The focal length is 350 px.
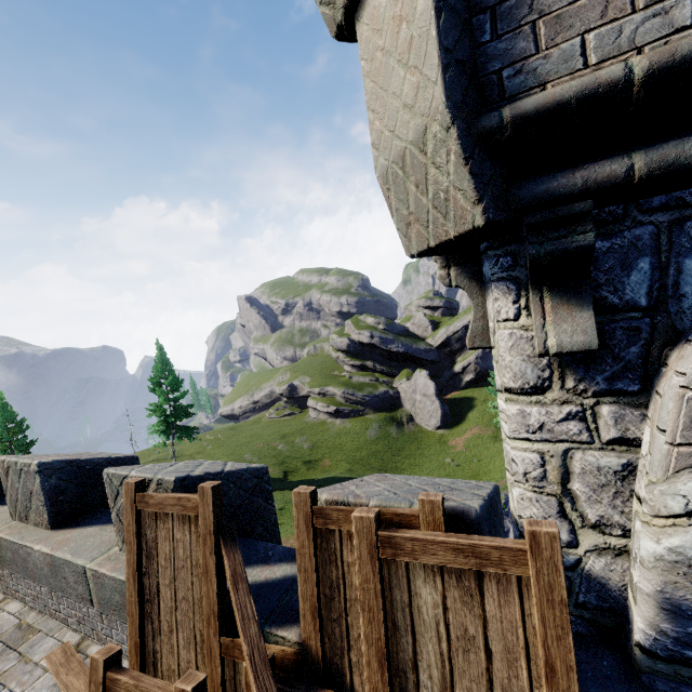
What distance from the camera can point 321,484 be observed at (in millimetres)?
35156

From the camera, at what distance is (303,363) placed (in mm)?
69375

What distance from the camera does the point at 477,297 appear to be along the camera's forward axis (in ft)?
9.18

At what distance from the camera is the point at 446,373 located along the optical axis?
193ft

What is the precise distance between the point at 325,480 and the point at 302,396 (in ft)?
93.4

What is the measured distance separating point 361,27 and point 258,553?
16.0 ft

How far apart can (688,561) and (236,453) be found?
49.1m

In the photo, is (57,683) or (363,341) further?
(363,341)

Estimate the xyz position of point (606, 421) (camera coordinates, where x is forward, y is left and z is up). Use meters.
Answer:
(2.20, -1.65, -0.48)

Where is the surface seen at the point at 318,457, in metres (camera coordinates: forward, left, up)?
(44.19, 3.52, -14.29)

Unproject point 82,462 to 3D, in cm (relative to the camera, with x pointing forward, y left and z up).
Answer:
(548, 417, -184)

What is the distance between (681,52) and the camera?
144cm

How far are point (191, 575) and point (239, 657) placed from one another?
74cm

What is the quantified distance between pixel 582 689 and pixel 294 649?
1.93 m

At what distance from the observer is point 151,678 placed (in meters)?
2.71

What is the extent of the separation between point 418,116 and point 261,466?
4.40 meters

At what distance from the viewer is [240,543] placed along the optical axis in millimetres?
4078

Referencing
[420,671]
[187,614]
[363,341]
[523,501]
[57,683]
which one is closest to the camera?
[420,671]

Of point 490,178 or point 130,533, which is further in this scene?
point 130,533

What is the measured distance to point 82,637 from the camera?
14.4ft

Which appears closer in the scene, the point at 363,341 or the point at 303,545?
the point at 303,545

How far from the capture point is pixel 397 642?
215 cm

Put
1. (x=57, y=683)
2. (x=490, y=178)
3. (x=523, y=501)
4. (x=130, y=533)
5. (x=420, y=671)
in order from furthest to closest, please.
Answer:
(x=57, y=683)
(x=130, y=533)
(x=523, y=501)
(x=420, y=671)
(x=490, y=178)
